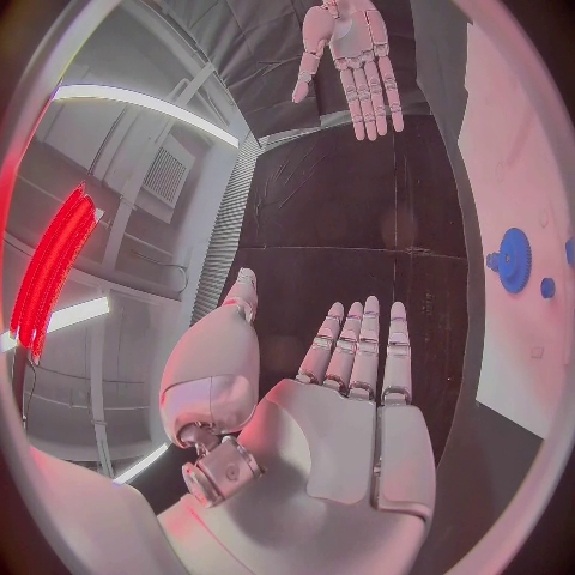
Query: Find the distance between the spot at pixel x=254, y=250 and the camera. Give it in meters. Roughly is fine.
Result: approximately 1.0 m
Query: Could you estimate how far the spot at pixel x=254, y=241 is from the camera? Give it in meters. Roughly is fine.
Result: approximately 1.1 m
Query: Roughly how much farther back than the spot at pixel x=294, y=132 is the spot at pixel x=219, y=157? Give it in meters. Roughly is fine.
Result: approximately 0.6 m
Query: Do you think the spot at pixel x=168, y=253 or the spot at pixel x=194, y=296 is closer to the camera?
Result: the spot at pixel x=194, y=296
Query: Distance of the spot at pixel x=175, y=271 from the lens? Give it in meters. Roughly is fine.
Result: approximately 1.5 m
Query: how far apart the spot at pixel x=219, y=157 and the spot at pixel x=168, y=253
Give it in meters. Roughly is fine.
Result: approximately 1.2 m
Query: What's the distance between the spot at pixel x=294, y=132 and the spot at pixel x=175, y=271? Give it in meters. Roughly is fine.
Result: approximately 1.6 m
